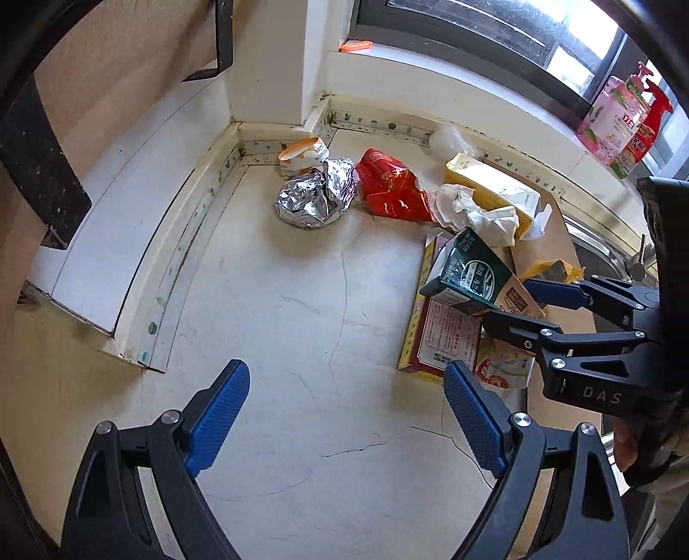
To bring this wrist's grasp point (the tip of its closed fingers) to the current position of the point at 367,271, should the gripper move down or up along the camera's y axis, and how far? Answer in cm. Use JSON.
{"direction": "up", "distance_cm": 5.2}

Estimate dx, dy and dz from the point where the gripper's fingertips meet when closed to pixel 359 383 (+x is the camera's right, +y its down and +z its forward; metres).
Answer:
(0.013, 0.034, 0.061)

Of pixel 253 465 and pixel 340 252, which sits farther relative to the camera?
pixel 340 252

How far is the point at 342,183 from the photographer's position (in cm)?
21.9

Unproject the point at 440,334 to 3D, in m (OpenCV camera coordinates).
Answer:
(0.071, 0.032, 0.183)

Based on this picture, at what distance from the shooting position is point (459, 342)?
0.602ft

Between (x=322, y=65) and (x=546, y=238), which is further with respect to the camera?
(x=546, y=238)

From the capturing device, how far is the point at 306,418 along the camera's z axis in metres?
0.176

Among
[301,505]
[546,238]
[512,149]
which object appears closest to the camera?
[301,505]

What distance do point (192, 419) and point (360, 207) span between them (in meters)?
0.241

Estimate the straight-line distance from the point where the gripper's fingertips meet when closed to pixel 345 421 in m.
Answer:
0.076

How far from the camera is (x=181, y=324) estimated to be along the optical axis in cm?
19.2

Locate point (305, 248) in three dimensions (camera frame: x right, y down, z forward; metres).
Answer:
(-0.034, -0.039, 0.234)

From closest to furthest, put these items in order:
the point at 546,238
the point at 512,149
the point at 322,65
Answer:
the point at 322,65
the point at 546,238
the point at 512,149

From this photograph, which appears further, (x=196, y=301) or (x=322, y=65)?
(x=322, y=65)

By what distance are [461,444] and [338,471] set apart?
10.2cm

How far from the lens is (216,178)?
241mm

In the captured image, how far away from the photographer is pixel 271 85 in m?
0.209

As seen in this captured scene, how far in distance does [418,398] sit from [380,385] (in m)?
0.033

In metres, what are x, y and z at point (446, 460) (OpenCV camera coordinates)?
(0.083, 0.135, 0.169)

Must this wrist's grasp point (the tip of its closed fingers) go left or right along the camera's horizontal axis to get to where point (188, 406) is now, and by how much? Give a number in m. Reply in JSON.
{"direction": "left", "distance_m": 0.055}

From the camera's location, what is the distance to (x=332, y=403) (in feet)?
0.599

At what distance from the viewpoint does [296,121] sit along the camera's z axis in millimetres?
253

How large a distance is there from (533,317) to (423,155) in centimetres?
26.0

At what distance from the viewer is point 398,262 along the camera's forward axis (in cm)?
23.9

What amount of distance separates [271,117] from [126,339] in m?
0.267

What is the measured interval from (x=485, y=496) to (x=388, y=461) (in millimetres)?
106
